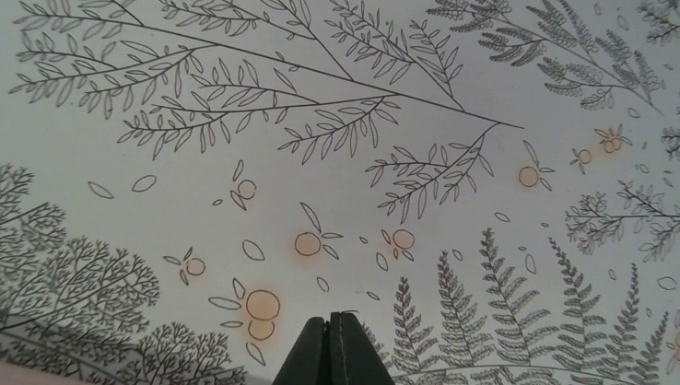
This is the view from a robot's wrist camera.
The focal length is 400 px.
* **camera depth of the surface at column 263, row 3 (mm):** 123
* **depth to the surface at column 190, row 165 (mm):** 118
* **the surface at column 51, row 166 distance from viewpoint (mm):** 108
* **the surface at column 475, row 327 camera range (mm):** 145
